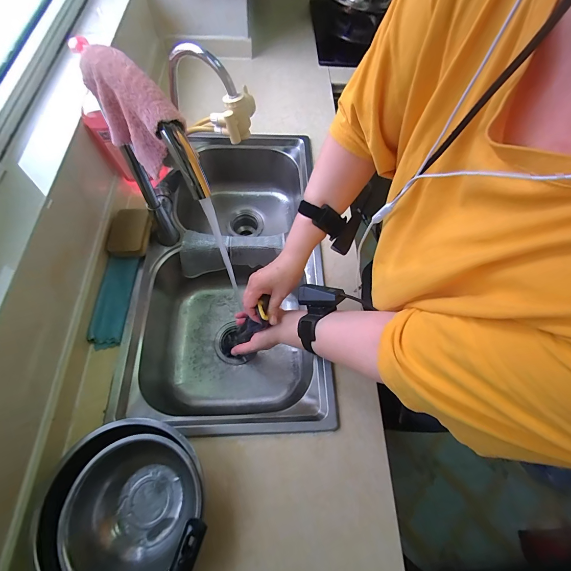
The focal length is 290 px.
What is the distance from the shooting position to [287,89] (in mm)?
927

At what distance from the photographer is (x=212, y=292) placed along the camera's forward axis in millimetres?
786

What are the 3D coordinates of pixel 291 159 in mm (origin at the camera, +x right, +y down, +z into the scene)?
(16, -345, 799)

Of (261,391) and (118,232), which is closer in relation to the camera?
(118,232)

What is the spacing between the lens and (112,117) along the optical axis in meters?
0.345

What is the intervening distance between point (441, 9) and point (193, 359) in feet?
2.413

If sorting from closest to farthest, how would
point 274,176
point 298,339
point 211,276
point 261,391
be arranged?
point 298,339 → point 261,391 → point 211,276 → point 274,176

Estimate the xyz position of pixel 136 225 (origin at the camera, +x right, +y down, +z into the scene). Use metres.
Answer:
(-0.321, -0.128, 0.628)

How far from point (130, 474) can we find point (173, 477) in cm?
7.0

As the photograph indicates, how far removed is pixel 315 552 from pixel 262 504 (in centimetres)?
10.4

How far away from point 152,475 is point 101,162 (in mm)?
631

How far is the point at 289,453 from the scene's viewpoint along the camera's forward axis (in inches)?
19.77

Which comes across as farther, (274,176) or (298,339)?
(274,176)

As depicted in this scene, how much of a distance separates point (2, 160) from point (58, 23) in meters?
0.389

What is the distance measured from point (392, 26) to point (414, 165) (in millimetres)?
130

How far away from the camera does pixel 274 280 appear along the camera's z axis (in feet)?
1.552

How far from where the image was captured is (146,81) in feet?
0.953

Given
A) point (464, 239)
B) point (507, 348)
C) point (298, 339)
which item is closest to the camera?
point (507, 348)

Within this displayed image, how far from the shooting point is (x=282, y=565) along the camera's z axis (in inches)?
17.44

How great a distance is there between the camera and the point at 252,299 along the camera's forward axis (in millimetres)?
483

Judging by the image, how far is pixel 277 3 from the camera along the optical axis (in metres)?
1.094

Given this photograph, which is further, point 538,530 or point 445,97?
point 538,530

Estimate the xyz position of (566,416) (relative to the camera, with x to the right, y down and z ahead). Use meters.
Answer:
(0.162, 0.075, 0.168)
